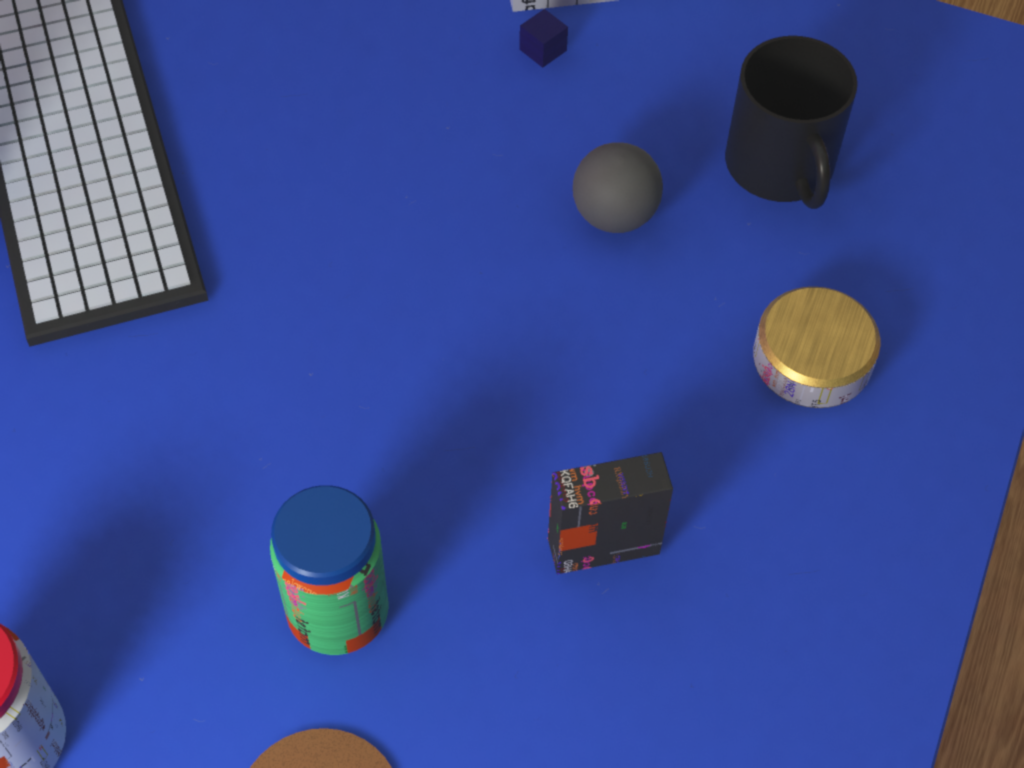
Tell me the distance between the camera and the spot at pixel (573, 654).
1045 millimetres

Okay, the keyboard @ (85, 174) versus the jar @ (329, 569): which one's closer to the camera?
The jar

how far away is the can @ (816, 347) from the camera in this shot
1130 millimetres

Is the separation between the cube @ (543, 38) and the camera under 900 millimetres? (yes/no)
No

